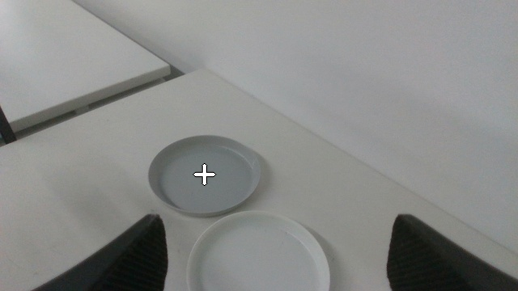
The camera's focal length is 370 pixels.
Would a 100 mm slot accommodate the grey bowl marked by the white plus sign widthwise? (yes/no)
No.
